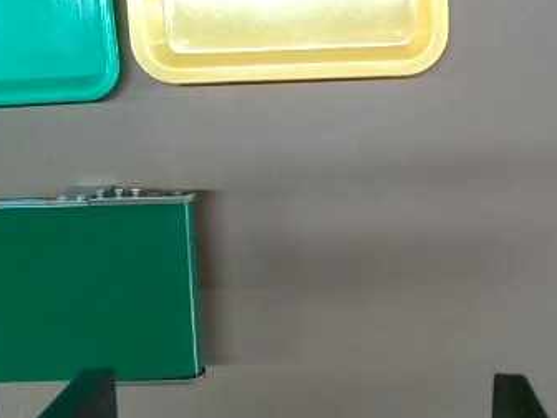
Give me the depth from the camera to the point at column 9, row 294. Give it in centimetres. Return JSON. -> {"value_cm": 55.4}
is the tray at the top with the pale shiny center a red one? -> No, that tray is yellow.
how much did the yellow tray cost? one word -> Unknown
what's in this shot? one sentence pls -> A gray surface with parts of a yellow tray and a green tray at the top, a dark green boxy object with a metallic top edge at left, and dark gripper tips at the bottom.
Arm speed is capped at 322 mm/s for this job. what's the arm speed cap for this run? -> The arm speed cap is 322 mm/s.
